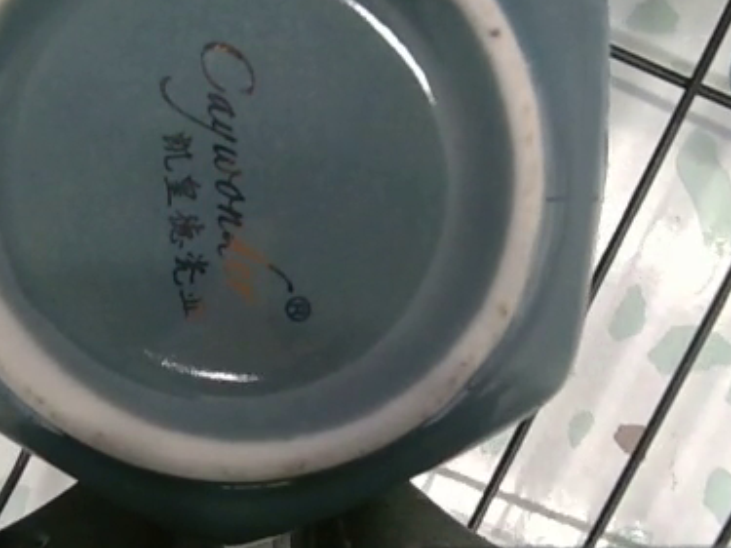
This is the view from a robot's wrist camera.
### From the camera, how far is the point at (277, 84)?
2.7 inches

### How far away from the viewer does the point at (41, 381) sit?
2.6 inches

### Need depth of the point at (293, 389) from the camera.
2.8 inches

